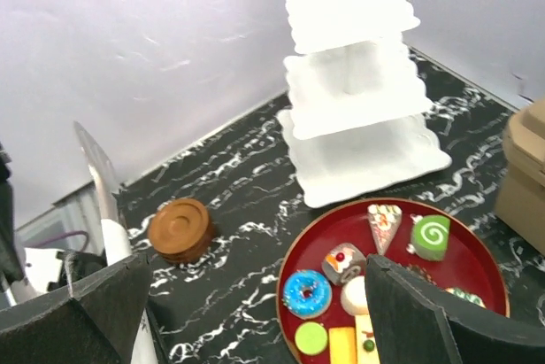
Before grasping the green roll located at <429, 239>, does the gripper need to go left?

no

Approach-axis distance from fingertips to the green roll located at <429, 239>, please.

Something like 9.1 in.

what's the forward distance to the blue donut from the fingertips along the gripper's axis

Estimated 7.7 in.

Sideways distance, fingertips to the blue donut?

Looks like 2.2 in to the right.

